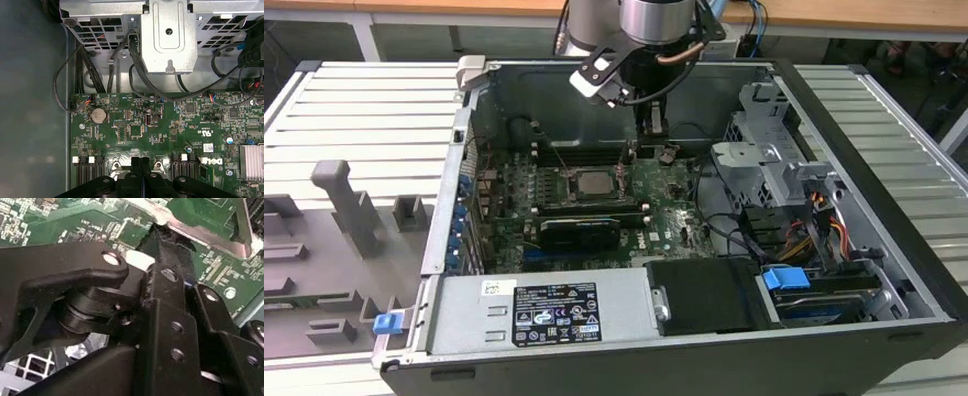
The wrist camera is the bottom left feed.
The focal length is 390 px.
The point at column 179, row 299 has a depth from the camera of 116 mm.
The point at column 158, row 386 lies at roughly 72 mm from the camera.
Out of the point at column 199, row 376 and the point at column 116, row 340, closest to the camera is the point at column 199, row 376.
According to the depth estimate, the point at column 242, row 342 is 102 mm from the camera.
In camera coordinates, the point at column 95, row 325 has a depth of 112 mm.
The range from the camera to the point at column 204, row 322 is 114 mm.
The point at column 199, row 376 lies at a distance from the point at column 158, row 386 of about 12 mm.
